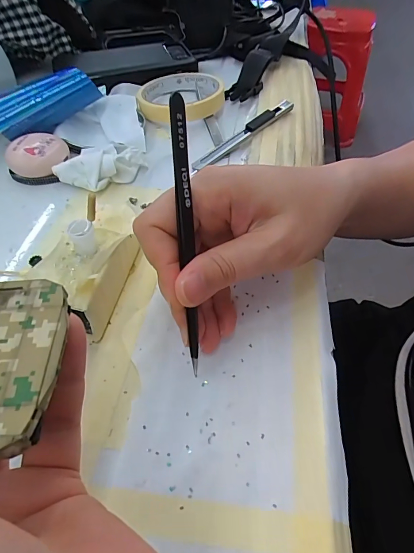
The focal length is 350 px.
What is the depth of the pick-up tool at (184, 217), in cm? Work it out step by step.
Edge pixels: (177, 92), (194, 376)
Physical size across the line of sight ≈ 13.6 cm
Size in the image = √((194 − 177)² + (376 − 92)²) = 285 px
Distance from the camera = focal length × physical size / size in the image = 350 × 13.6 / 285 = 16.7 cm
